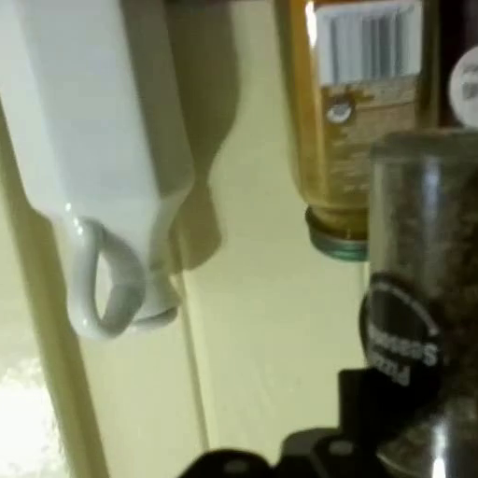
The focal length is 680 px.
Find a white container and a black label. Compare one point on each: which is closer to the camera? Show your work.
White container: pixel (82, 63), depth ≈ 21.6 cm
Black label: pixel (397, 323), depth ≈ 14.1 cm
Comparison: 14.1 < 21.6
Closer to the camera: black label
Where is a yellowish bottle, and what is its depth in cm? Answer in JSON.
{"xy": [356, 40], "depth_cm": 21.3}
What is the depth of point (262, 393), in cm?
33.4
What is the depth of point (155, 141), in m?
0.23
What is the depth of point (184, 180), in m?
0.25
